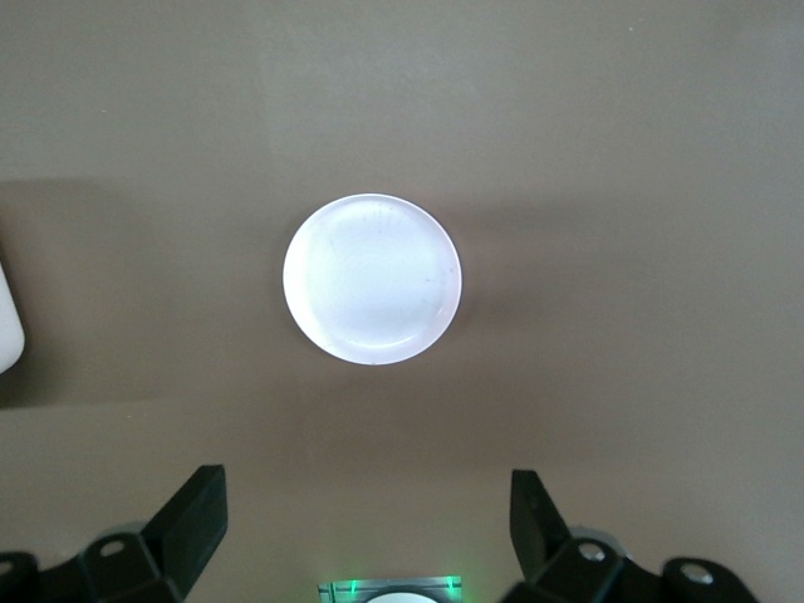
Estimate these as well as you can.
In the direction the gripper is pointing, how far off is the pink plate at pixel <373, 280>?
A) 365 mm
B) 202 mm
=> A
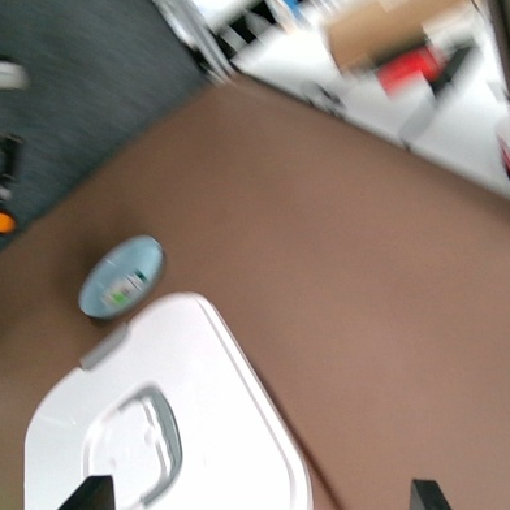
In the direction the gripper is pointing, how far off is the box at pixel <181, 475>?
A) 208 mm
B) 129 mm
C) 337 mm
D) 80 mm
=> A
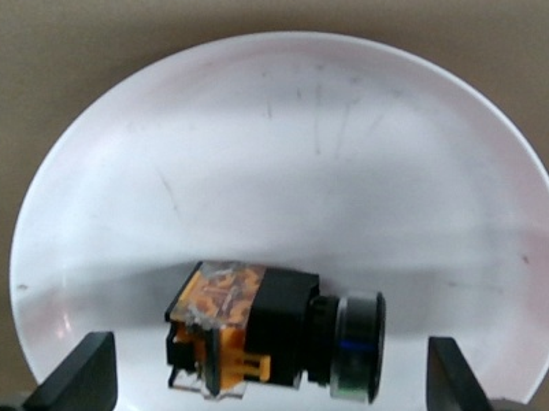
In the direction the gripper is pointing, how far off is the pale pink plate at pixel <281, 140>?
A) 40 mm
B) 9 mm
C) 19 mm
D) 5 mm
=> C
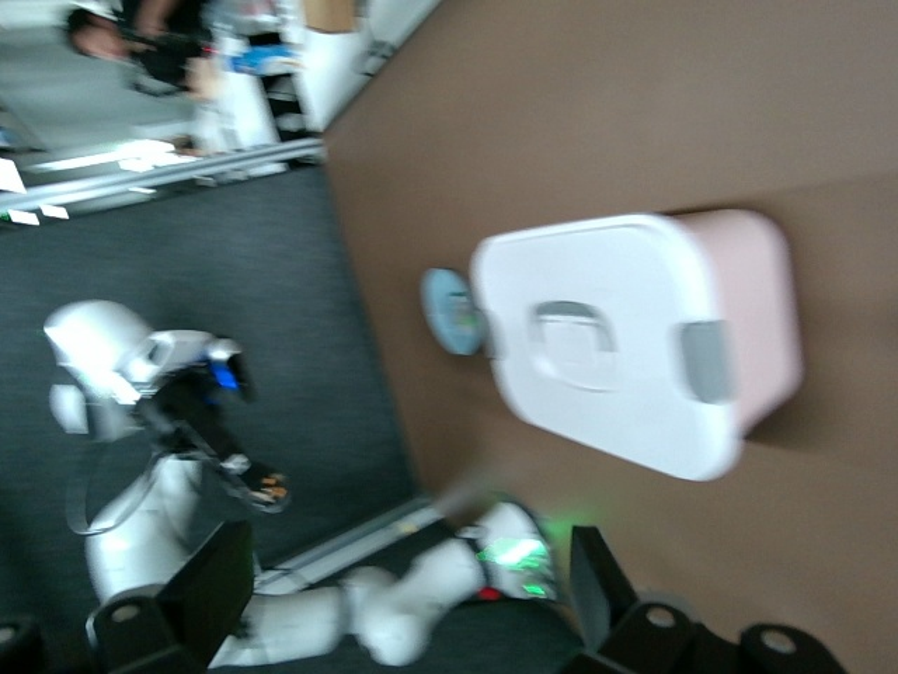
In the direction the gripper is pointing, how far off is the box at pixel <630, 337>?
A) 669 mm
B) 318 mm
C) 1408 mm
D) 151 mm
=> B
